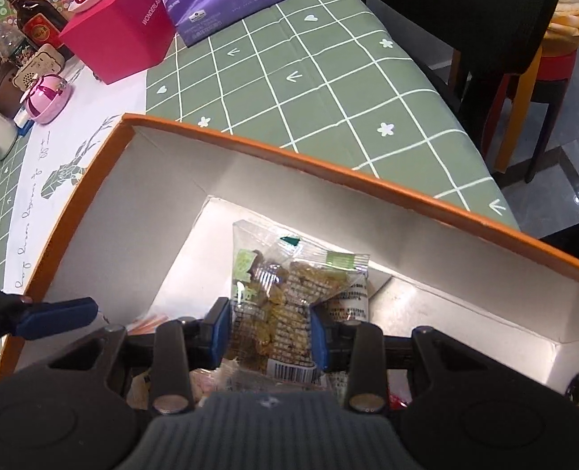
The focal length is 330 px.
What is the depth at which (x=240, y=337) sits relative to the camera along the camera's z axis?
12.7 centimetres

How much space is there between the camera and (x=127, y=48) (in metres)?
0.35

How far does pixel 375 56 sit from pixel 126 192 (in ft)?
0.79

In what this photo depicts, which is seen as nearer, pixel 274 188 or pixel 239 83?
pixel 274 188

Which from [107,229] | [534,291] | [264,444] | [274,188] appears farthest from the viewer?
[107,229]

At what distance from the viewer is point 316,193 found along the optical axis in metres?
0.14

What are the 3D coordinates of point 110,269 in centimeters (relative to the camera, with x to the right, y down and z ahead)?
(-12.0, 2.4, 20.2)

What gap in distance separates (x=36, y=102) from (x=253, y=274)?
526 mm

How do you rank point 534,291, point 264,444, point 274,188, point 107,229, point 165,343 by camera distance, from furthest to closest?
point 107,229 → point 274,188 → point 534,291 → point 165,343 → point 264,444

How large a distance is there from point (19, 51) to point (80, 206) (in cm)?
65.7

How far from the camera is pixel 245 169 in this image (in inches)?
6.45

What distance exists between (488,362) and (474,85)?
1.243ft

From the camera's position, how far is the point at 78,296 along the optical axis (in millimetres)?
184

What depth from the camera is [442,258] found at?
13.8cm

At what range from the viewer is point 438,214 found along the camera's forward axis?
104 mm

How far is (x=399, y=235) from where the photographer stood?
5.54 inches

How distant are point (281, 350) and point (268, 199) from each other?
99 millimetres

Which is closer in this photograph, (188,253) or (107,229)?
(107,229)

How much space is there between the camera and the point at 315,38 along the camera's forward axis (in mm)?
303

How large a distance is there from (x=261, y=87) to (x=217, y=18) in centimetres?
14.4

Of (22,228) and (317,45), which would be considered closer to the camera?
(317,45)

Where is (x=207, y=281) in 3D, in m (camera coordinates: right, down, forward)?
(-0.061, 0.034, 0.242)

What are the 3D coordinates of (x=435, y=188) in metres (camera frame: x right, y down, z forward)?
(0.101, -0.031, 0.216)
